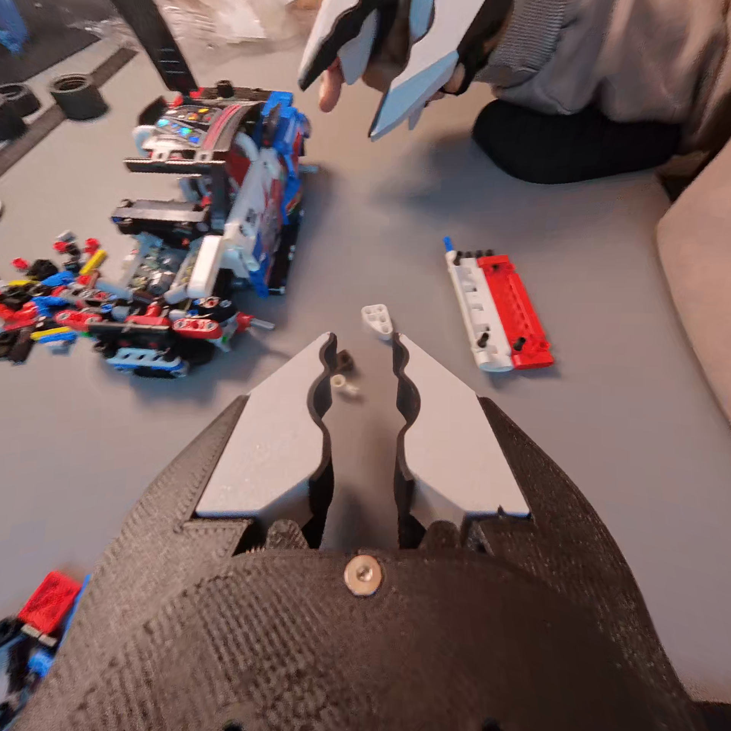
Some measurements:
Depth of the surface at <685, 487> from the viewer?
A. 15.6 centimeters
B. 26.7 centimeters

A.

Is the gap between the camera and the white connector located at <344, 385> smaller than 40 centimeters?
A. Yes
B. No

A.

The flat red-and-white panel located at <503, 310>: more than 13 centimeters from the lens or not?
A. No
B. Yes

B.

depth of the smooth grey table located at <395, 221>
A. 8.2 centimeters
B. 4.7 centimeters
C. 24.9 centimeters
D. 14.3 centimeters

C.

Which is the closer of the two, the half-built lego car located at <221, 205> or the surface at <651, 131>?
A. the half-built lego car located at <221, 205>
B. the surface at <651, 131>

A.

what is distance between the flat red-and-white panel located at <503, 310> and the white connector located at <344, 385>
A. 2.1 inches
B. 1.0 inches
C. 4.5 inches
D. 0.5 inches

C.

